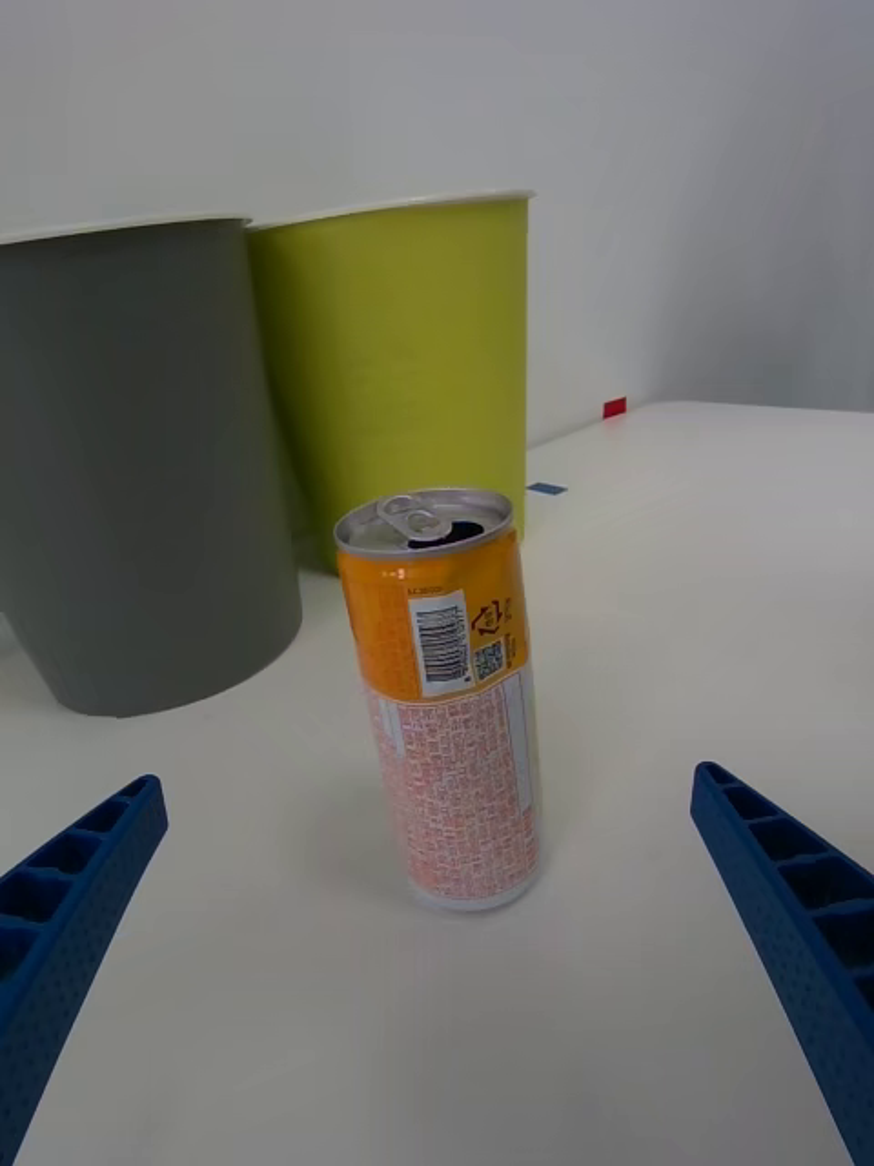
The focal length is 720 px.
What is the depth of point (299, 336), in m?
0.417
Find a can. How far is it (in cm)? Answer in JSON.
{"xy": [454, 700], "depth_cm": 20.0}
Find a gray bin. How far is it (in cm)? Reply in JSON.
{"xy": [137, 465], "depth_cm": 32.8}
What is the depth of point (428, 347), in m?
0.415
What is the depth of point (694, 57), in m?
0.746
